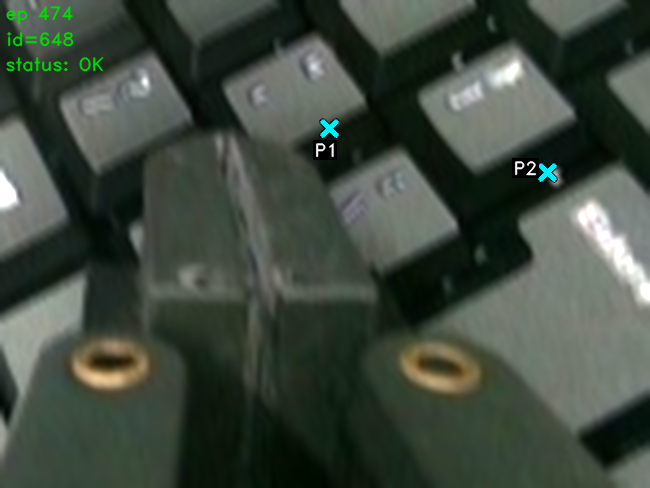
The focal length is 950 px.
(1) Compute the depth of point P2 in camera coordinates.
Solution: 11.7 cm
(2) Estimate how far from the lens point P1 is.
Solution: 11.8 cm
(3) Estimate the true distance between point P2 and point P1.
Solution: 2.5 cm
